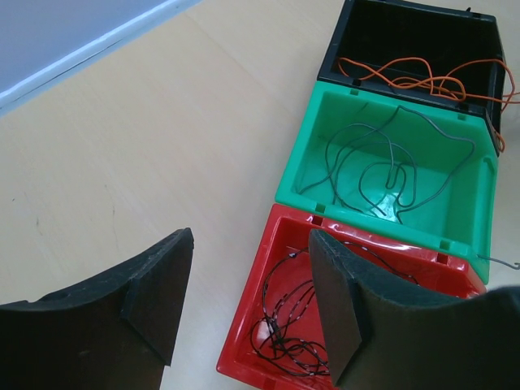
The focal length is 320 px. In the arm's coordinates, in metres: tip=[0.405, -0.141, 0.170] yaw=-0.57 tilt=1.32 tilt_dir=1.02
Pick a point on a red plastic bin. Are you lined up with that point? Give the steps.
Red plastic bin: at (441, 272)
Spot straight below the gripper: (262, 269)
Gap right in the picture ≈ 0.124 m
Gap up in the picture ≈ -0.003 m
Picture right, in the arm's axes = (cos(yaw), sin(yaw)) = (cos(-0.57), sin(-0.57)) = (0.842, -0.540)
Picture up, in the arm's axes = (-sin(yaw), cos(yaw)) = (0.540, 0.842)
Move = gap right * picture right + gap up * picture up = 0.124 * (0.842, -0.540) + (-0.003) * (0.540, 0.842) = (0.103, -0.069) m
Target = tip + move = (0.405, -0.141) + (0.103, -0.069) = (0.508, -0.210) m
Length of the move = sqrt(0.103^2 + (-0.069)^2) = 0.124 m
Lined up (within 0.02 m)? 0.124 >= 0.02, so no
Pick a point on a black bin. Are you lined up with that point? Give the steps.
Black bin: at (378, 32)
Spot straight below the gripper: (262, 269)
Gap right in the picture ≈ 0.122 m
Gap up in the picture ≈ 0.248 m
Picture right, in the arm's axes = (cos(yaw), sin(yaw)) = (cos(-0.57), sin(-0.57)) = (0.842, -0.540)
Picture up, in the arm's axes = (-sin(yaw), cos(yaw)) = (0.540, 0.842)
Move = gap right * picture right + gap up * picture up = 0.122 * (0.842, -0.540) + 0.248 * (0.540, 0.842) = (0.237, 0.143) m
Target = tip + move = (0.405, -0.141) + (0.237, 0.143) = (0.642, 0.002) m
Length of the move = sqrt(0.237^2 + 0.143^2) = 0.277 m
Lined up (within 0.02 m)? 0.277 >= 0.02, so no
